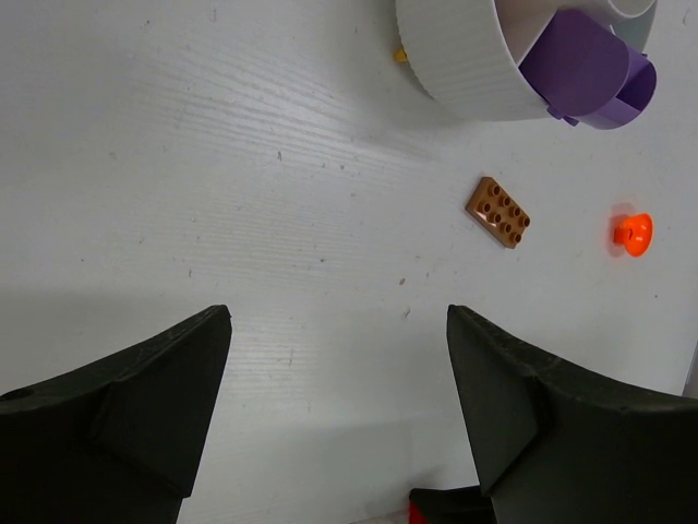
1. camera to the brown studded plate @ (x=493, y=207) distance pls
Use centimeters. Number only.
34.6
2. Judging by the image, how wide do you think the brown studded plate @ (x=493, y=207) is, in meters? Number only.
0.034
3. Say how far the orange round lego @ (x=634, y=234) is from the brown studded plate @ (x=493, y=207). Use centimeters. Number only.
21.2
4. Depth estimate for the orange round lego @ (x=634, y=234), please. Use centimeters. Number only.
44.9
